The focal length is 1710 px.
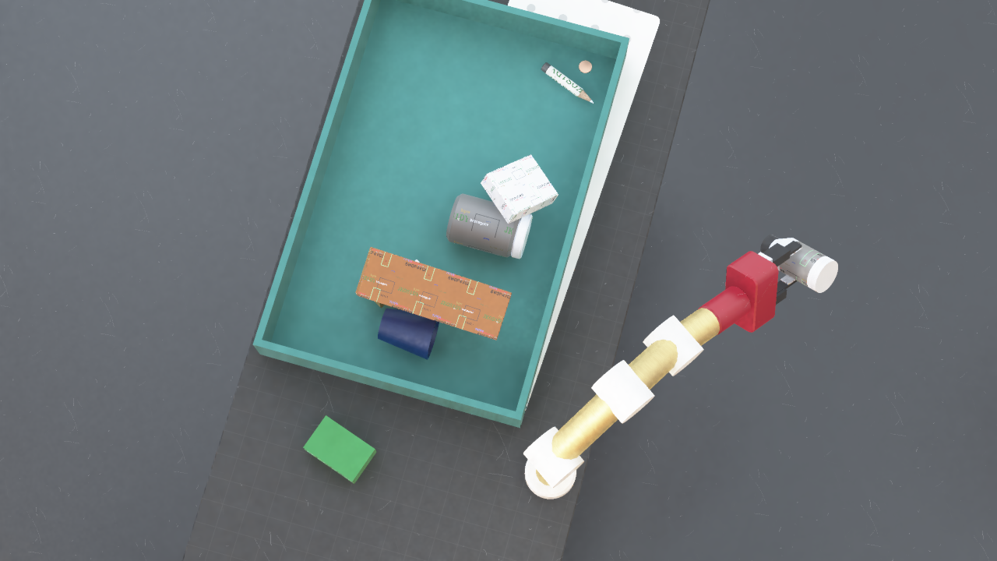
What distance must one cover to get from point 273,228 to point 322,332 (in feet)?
2.437

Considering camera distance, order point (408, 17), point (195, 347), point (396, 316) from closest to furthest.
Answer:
1. point (396, 316)
2. point (408, 17)
3. point (195, 347)

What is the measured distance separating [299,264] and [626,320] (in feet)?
2.749

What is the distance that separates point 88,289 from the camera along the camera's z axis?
320.8 centimetres

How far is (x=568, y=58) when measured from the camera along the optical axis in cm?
262.8

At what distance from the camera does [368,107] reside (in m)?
2.611

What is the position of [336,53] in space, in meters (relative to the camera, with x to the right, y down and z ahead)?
(-0.313, -0.440, 3.313)

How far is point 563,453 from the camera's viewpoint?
227.0cm

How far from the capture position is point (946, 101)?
3287 mm

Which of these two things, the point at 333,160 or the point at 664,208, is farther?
the point at 664,208

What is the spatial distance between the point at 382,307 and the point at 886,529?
3.672 ft

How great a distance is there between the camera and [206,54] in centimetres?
331.4

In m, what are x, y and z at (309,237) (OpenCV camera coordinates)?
(-0.284, -0.065, 2.564)

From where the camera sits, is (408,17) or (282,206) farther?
(282,206)

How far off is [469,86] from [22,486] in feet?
3.868

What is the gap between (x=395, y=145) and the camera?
8.520 ft

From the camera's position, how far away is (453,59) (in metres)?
2.628
